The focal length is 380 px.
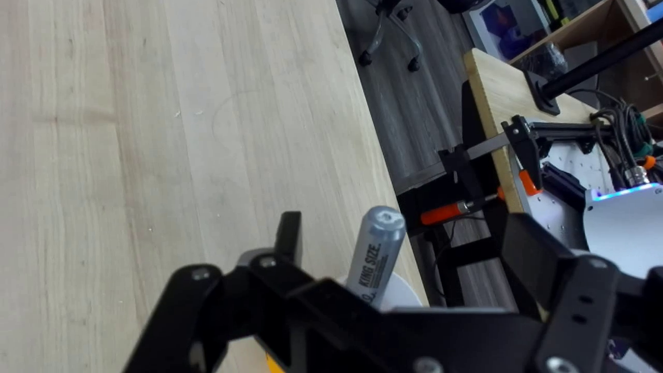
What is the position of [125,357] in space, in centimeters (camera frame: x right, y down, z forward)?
(-11.3, 9.2, 20.6)

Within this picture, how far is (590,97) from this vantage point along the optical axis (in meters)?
0.87

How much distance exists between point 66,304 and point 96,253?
1.17 inches

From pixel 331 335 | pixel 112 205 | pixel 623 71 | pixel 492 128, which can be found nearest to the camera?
pixel 331 335

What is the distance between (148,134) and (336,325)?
0.23 meters

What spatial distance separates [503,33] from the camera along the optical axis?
8.863ft

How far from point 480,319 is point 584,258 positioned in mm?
52

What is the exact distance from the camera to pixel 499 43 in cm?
272.8

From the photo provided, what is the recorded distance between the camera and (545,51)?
203.5cm

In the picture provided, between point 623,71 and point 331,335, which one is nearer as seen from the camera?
point 331,335

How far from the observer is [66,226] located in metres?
0.21

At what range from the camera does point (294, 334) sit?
97 mm

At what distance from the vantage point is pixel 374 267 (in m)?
0.18

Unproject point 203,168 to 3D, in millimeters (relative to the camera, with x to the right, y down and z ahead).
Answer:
(-93, -14, 271)

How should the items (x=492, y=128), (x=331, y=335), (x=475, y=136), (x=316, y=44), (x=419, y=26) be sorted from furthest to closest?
(x=419, y=26), (x=475, y=136), (x=492, y=128), (x=316, y=44), (x=331, y=335)

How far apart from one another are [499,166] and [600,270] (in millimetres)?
460

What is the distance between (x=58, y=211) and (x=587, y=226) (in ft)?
1.92

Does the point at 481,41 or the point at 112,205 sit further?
the point at 481,41

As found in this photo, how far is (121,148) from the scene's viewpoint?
0.24m

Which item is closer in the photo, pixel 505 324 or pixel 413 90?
pixel 505 324

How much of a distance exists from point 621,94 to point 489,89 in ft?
5.92

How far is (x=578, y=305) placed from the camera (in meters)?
0.09

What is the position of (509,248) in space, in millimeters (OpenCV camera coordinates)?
(73, 25, 157)
